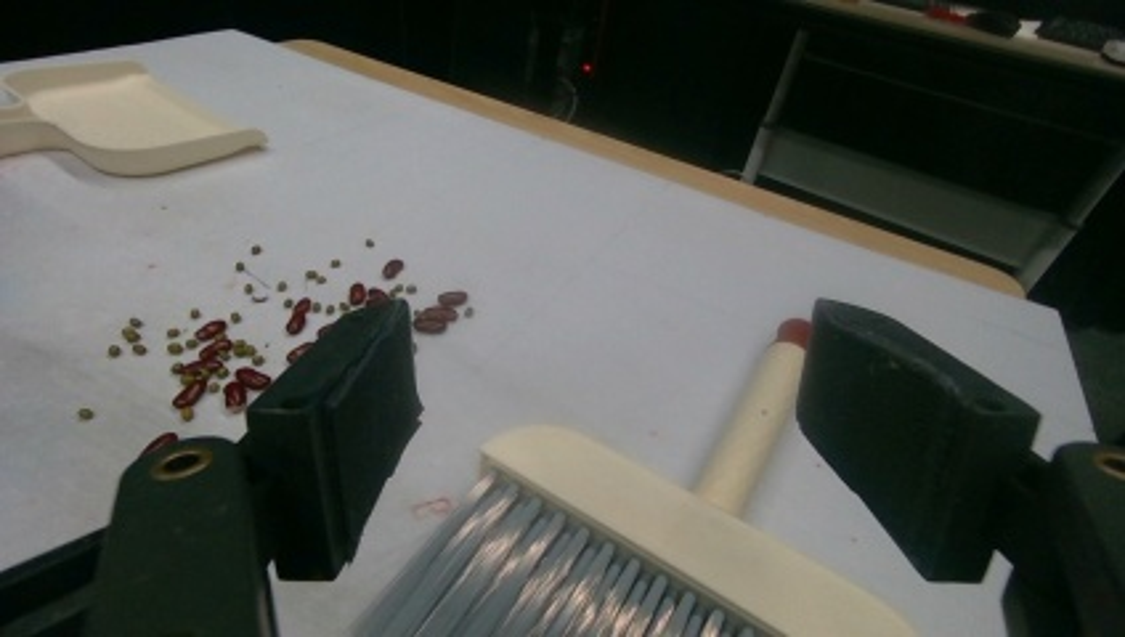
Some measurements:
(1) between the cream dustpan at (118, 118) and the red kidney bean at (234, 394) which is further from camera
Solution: The cream dustpan is deeper.
